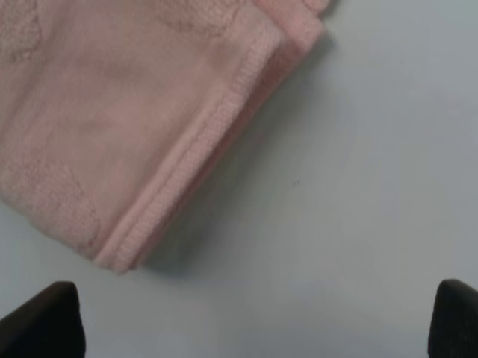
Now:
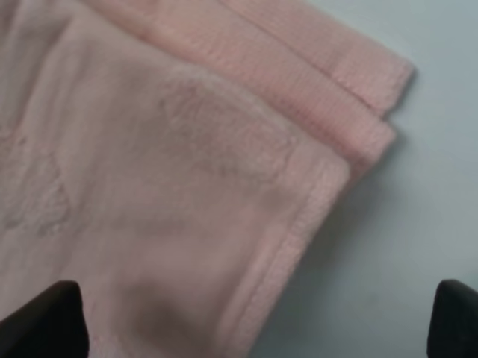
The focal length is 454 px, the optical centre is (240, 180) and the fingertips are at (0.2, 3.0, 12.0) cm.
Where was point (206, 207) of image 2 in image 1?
[162, 58]
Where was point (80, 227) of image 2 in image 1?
[47, 58]
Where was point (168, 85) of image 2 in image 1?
out of view
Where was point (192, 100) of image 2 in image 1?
out of view
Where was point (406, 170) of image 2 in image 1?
[333, 74]
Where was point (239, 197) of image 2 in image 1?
[191, 50]
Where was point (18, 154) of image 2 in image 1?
out of view
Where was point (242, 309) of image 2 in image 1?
[182, 153]
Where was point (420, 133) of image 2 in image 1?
[346, 38]
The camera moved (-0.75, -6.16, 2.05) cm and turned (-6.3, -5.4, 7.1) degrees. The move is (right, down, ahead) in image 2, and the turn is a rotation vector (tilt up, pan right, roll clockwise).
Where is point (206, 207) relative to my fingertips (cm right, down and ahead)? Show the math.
Same point in image 1: (162, 58)
Lens distortion: small
Corrected for the turn = (162, 58) rotated by (6.3, 5.4, -7.1) degrees = (186, 13)
Shift in y = 13 - 207 = -194 px
Pixels from centre = 13 - 180 = -167 px
Depth = (focal length × move down - pixels from centre × move ahead) / shift = (454 × (-6.16) - (-167) × 2.05) / (-194) = (-2796.64 - (-342.35)) / (-194) = -2454.29 / (-194) = 12.7 cm
Right of the camera = (x - centre x) × depth / focal length = (206 - 240) × 12.7 / 454 = -1.0 cm
Down from the camera = (y - centre y) × depth / focal length = (207 - 180) × 12.7 / 454 = 0.8 cm
Offset = (right, down, depth) - fingertips = (-1.0, 0.8, 12.7) - (0.2, 3.0, 12.0) = (-1.2, -2.2, 0.7) cm
Would closing now pinch that exact spot? no
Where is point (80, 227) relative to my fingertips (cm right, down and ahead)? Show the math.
Same point in image 1: (47, 58)
Lens distortion: small
Corrected for the turn = (47, 58) rotated by (6.3, 5.4, -7.1) degrees = (74, 31)
Shift in y = 31 - 227 = -196 px
Pixels from centre = 31 - 180 = -149 px
Depth = (focal length × move down - pixels from centre × move ahead) / shift = (454 × (-6.16) - (-149) × 2.05) / (-196) = (-2796.64 - (-305.45)) / (-196) = -2491.19 / (-196) = 12.7 cm
Right of the camera = (x - centre x) × depth / focal length = (80 - 240) × 12.7 / 454 = -4.5 cm
Down from the camera = (y - centre y) × depth / focal length = (227 - 180) × 12.7 / 454 = 1.3 cm
Offset = (right, down, depth) - fingertips = (-4.5, 1.3, 12.7) - (0.2, 3.0, 12.0) = (-4.7, -1.7, 0.7) cm
Would closing now pinch that exact spot? no
